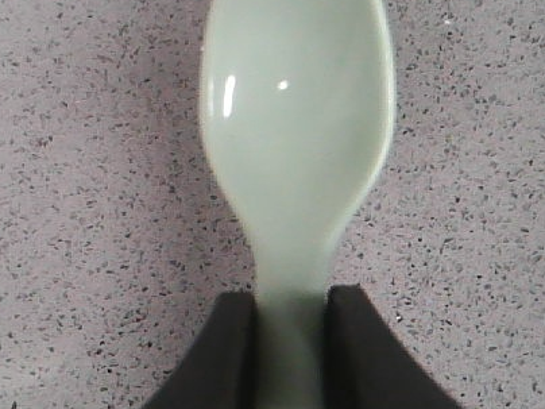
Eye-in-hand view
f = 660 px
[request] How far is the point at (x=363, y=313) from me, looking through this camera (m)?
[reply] 0.105 metres.
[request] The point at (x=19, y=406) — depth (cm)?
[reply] 26.7 centimetres.
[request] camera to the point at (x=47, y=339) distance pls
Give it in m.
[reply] 0.269 metres.
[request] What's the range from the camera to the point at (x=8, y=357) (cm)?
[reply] 26.9 centimetres.
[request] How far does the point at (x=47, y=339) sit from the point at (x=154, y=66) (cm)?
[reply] 11.7 centimetres.
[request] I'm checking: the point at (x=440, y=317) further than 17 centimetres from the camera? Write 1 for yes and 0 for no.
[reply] 1
